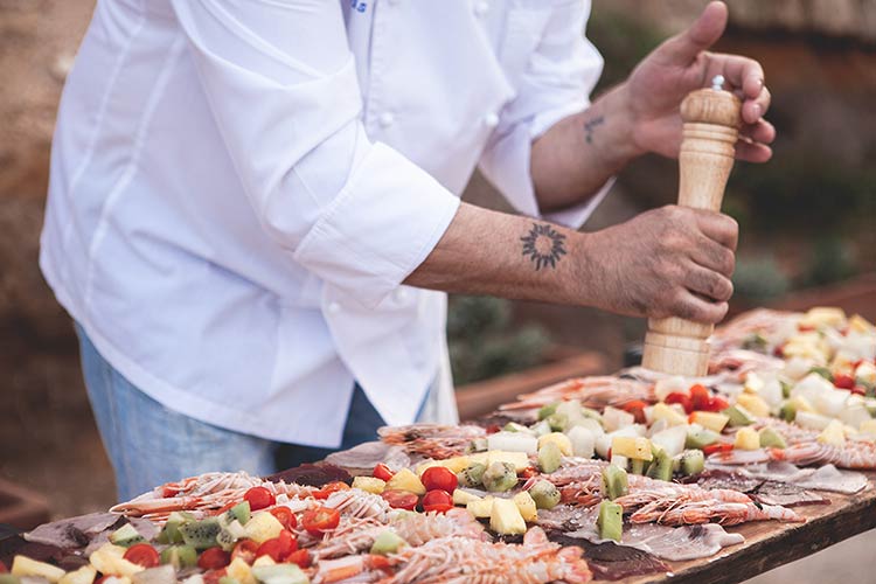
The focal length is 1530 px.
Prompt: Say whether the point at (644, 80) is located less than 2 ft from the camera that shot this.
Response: No

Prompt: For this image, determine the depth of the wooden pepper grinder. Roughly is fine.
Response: About 4 ft from the camera.

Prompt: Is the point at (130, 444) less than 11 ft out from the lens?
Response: Yes

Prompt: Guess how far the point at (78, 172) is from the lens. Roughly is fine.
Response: I'd estimate 5 ft.

